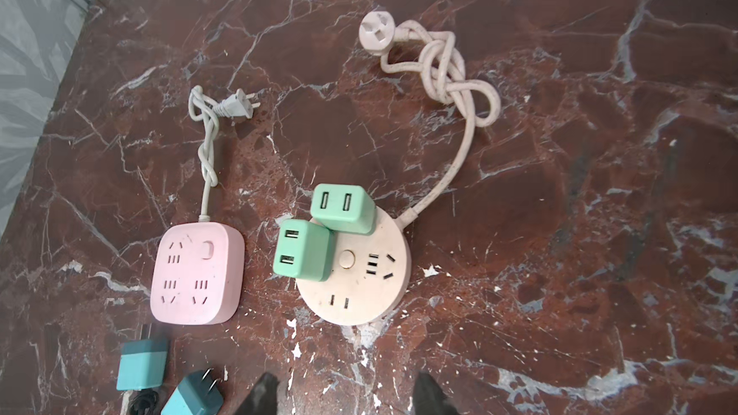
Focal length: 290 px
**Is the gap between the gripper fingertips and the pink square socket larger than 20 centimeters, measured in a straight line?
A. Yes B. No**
A

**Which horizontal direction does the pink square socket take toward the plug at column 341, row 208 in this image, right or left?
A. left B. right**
B

